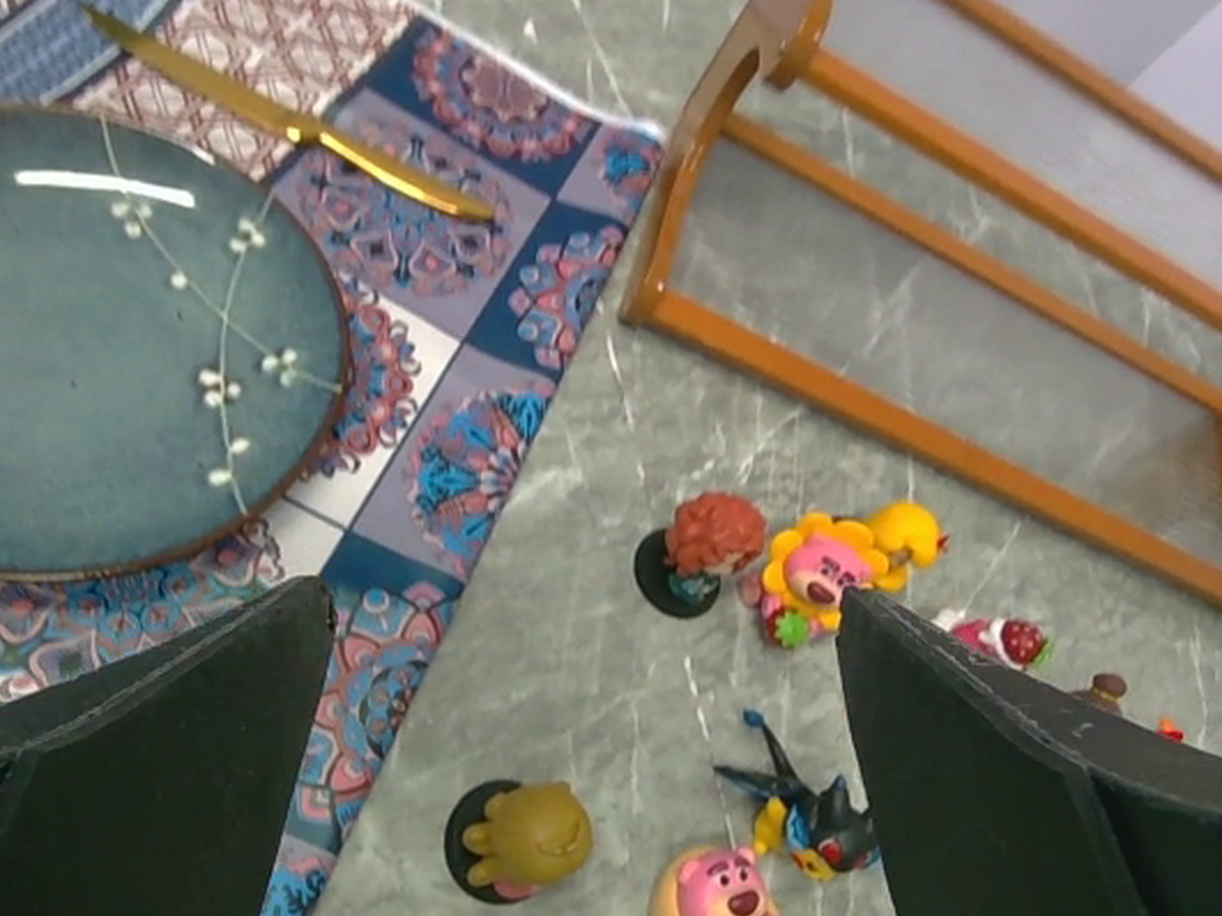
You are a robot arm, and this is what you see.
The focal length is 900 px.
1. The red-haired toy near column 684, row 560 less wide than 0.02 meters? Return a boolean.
False
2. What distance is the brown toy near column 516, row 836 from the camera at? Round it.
The camera is 0.31 meters from the brown toy near column 516, row 836.
